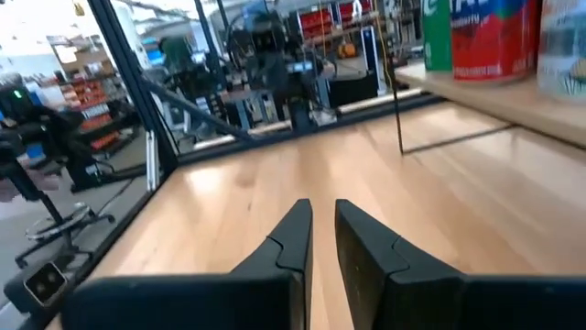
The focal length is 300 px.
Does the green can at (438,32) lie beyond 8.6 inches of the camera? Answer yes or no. yes
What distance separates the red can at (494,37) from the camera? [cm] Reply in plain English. Looking through the camera, the red can at (494,37) is about 24.5 centimetres away.
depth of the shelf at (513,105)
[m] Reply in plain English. The range from the camera to the shelf at (513,105) is 0.230 metres.
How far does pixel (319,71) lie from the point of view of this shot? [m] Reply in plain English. The depth of pixel (319,71) is 0.572 metres.
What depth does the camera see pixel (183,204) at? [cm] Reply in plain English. Measured from the camera, pixel (183,204) is 55.6 centimetres away.
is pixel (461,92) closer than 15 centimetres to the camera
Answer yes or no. no
